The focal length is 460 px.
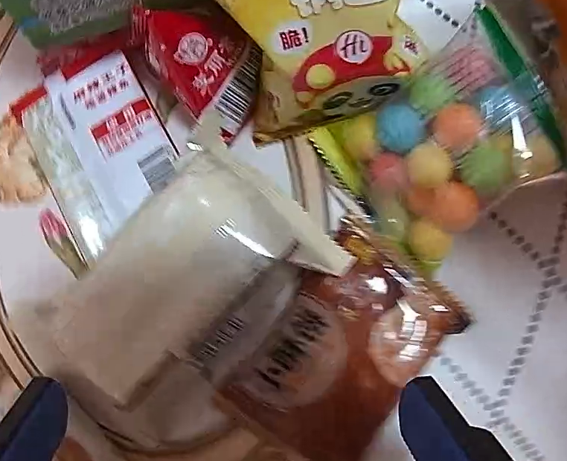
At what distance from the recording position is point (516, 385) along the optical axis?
144mm

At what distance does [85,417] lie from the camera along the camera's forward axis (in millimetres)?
159

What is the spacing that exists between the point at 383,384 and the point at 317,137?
0.09 metres

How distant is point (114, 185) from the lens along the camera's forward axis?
6.74 inches

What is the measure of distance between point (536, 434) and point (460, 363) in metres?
0.04

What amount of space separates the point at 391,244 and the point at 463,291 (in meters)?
0.03

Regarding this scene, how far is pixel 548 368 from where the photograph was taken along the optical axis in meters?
0.14

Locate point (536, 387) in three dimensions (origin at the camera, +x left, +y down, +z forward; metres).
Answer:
(-0.096, 0.056, 0.143)

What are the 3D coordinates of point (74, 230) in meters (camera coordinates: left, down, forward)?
(0.083, 0.000, 0.169)

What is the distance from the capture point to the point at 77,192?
0.560ft

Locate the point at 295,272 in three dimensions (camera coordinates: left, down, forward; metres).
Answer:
(-0.004, 0.015, 0.162)

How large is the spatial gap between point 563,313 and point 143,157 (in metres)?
0.17

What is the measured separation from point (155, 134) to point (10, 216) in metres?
0.07

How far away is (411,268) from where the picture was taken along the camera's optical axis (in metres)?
0.16

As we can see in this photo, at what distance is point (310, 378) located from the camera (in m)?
0.16

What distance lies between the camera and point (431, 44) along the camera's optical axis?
16.8cm

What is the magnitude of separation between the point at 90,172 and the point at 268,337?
9.6 cm

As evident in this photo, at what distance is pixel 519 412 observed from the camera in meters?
0.14
